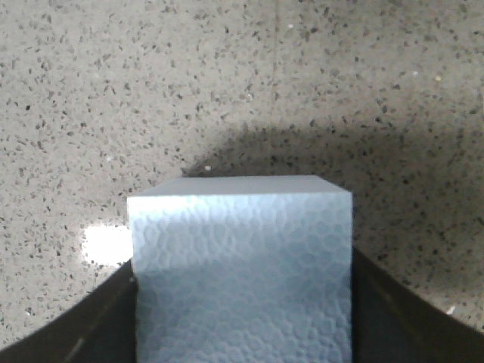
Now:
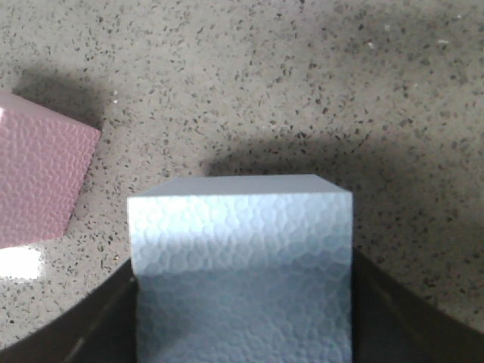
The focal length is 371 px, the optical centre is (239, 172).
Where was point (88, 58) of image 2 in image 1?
out of view
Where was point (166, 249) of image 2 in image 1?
moved
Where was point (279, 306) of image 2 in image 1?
moved
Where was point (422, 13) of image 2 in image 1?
out of view
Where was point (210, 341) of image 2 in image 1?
moved
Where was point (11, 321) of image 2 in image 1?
out of view
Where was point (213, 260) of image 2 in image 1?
moved
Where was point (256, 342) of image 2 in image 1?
moved
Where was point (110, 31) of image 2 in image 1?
out of view
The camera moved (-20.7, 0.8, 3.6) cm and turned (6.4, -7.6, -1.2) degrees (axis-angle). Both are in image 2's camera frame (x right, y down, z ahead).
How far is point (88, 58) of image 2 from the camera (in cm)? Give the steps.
Same point in image 1: out of view, so can't triangulate
Estimated depth ≈ 19.6 cm
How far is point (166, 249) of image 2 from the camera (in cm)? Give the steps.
Same point in image 1: it moved, so can't triangulate
Estimated depth ≈ 10.0 cm
